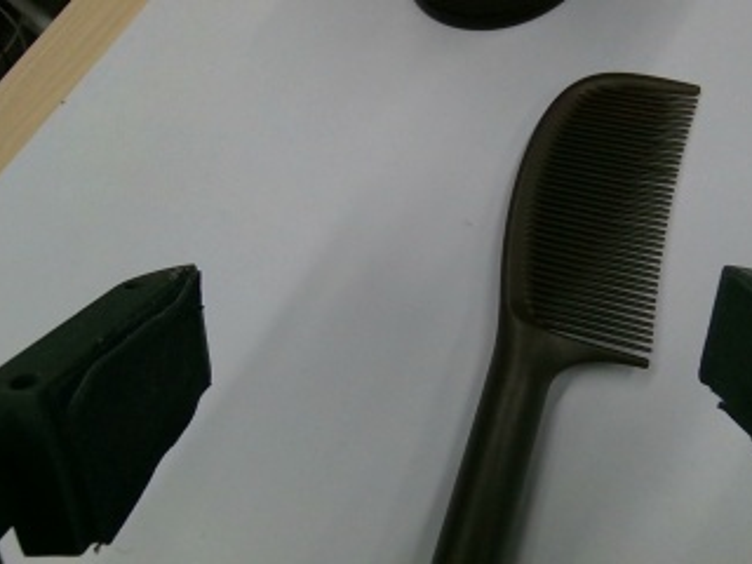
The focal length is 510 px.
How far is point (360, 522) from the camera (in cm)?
16.2
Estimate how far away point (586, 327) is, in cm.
15.9
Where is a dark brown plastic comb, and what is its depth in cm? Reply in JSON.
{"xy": [593, 193], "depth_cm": 17.3}
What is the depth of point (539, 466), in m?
0.155
